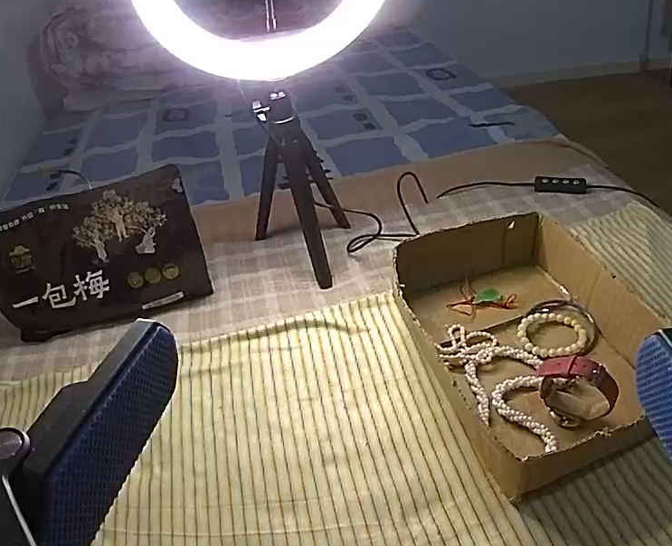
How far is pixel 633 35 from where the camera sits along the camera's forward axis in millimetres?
1903

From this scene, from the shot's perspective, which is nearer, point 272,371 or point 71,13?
point 272,371

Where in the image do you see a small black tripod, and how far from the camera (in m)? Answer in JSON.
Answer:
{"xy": [285, 145], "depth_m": 0.554}

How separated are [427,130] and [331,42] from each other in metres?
0.446

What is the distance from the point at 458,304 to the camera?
1.720ft

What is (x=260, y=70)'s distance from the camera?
49.8 centimetres

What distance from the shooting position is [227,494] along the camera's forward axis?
1.289ft

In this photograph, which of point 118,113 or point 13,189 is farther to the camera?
point 118,113

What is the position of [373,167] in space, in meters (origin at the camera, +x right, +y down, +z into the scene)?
(0.055, -0.158, 0.825)

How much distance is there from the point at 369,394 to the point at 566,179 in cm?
41.0

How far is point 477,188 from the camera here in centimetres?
71.2

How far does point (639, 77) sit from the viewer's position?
6.357 feet

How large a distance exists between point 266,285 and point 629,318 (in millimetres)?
363

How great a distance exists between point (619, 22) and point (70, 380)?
2.232 m

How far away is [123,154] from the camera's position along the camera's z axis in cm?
96.1

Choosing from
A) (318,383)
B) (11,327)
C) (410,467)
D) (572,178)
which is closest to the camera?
(410,467)

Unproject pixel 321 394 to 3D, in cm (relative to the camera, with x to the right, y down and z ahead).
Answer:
(-1.4, 10.4, 46.9)

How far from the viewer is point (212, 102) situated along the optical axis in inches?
44.60

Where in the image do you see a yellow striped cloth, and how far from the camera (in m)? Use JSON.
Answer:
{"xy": [309, 468], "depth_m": 0.406}
